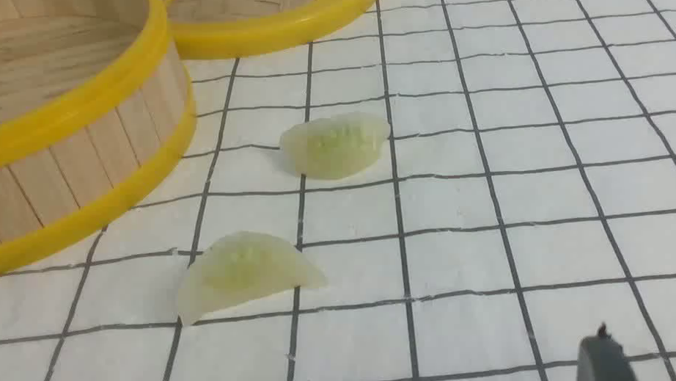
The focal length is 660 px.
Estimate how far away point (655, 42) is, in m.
0.424
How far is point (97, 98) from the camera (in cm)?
30.1
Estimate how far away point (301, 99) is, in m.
0.397
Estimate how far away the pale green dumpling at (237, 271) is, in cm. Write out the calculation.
Actual size ≈ 5.4 cm
Edge pixels: (179, 288), (301, 253)
Size in the image = √((301 - 179)² + (288 - 253)²) = 127 px
Distance from the camera = focal length · actual size / size in the image = 660 · 5.4 / 127 = 28.1 cm
